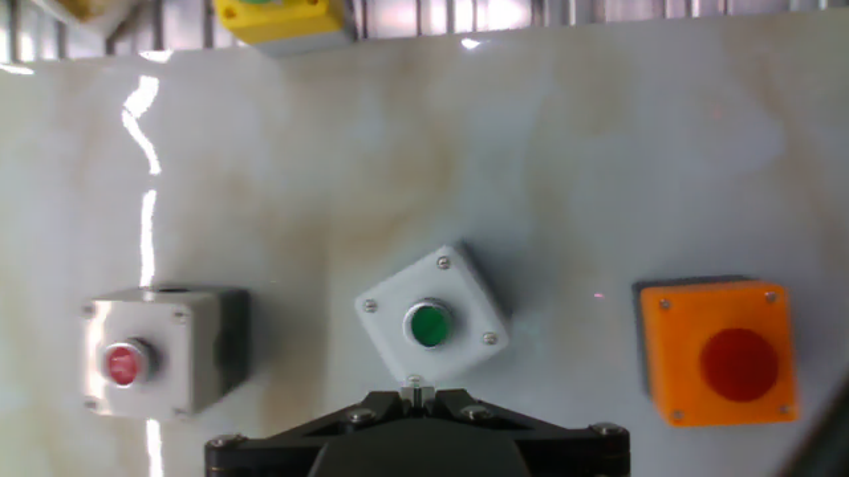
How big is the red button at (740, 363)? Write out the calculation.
True size ≈ 3.7 cm
Edges: (714, 390), (765, 339)
Size in pixels = √((765 − 714)² + (390 − 339)²) = 72 px
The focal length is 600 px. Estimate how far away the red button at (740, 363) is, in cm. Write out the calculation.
Distance from the camera = focal length × true size ÷ size in pixels = 600 × 3.7 ÷ 72 = 30.8 cm
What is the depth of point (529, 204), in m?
0.409
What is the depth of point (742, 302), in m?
0.335
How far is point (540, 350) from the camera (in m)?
0.412
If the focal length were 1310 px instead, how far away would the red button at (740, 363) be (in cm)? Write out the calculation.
Distance from the camera = focal length × true size ÷ size in pixels = 1310 × 3.7 ÷ 72 = 67.3 cm
